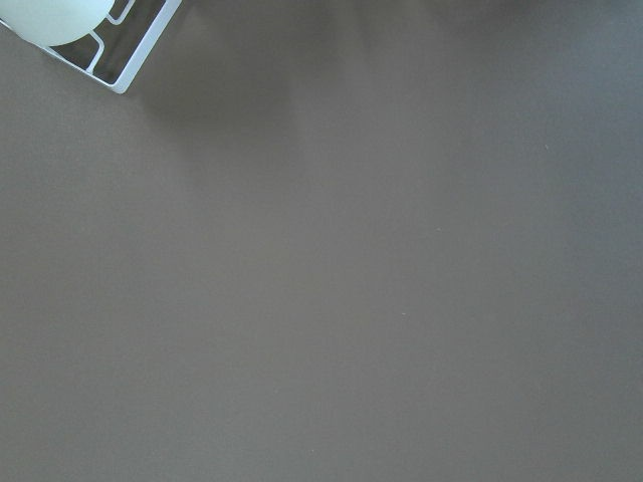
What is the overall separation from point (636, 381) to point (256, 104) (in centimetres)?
32.7

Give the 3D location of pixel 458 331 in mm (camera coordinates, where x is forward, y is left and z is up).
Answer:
(325, -95, -61)

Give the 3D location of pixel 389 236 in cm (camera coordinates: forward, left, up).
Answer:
(33.5, -4.8, 0.5)

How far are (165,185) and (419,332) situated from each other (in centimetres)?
21.5

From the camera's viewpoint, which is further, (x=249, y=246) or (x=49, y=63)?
(x=49, y=63)

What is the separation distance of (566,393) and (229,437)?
0.23 meters

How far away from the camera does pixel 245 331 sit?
13.23 inches

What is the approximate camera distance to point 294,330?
1.095 ft

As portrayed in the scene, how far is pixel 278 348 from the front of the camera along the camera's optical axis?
33.3cm

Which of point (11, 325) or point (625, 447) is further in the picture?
point (11, 325)

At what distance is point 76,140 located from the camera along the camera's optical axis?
1.172 feet

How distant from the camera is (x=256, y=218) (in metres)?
0.34

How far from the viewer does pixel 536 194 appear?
0.33 meters

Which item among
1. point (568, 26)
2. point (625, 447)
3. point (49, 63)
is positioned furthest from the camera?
point (49, 63)

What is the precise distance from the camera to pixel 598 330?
316 mm

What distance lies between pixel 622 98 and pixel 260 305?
0.30 metres

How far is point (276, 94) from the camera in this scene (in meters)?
0.35

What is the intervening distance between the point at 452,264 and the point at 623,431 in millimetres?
156

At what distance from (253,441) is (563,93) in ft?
1.09

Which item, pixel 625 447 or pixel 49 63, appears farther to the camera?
pixel 49 63

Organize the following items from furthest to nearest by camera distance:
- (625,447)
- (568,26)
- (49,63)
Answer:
(49,63) > (568,26) > (625,447)

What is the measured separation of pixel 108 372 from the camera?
0.34 metres

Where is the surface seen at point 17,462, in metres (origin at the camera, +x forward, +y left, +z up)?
(0.340, 0.223, -0.161)
